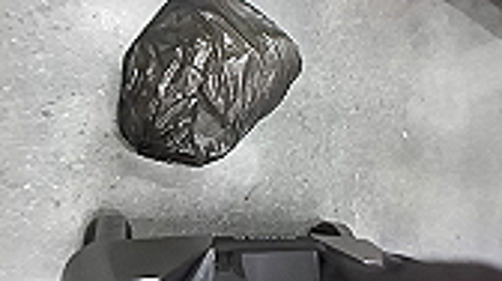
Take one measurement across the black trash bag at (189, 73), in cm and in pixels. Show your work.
True size ~ 25.9 cm
Opposite edges: (143, 34), (252, 127)
Apparent size = sqrt((252 - 143)**2 + (127 - 34)**2) = 143 px
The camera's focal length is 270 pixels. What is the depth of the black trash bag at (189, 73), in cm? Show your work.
Depth = focal length * true size / apparent size = 270 * 25.9 / 143 = 48.9 cm
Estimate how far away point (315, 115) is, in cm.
85.9
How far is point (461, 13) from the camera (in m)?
1.26
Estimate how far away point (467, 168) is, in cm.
127.5
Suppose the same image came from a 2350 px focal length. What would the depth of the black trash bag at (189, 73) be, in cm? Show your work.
Depth = focal length * true size / apparent size = 2350 * 25.9 / 143 = 425.6 cm
